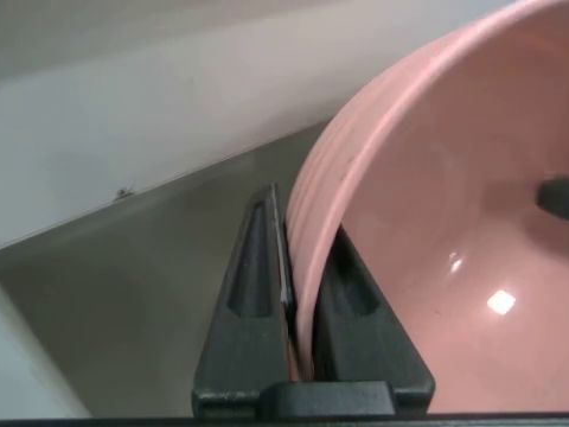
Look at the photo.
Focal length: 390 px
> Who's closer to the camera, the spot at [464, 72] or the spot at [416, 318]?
The spot at [464, 72] sits closer.
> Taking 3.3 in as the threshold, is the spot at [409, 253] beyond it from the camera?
yes
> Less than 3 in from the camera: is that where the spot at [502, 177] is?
no
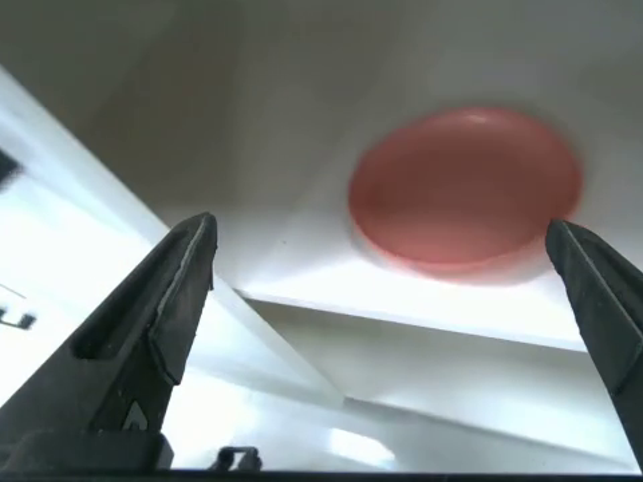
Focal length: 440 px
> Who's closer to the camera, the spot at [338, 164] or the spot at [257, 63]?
The spot at [338, 164] sits closer.
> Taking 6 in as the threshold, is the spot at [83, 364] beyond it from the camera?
no
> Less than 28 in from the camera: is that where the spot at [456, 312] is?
yes
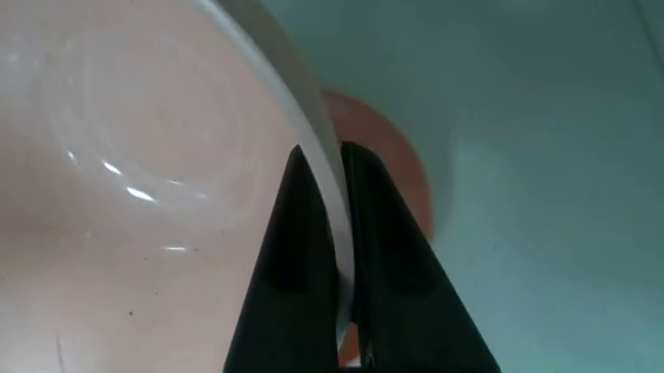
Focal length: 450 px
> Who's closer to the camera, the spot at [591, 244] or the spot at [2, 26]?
The spot at [2, 26] sits closer.
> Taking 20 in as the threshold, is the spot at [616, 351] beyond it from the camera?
no
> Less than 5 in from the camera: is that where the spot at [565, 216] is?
no
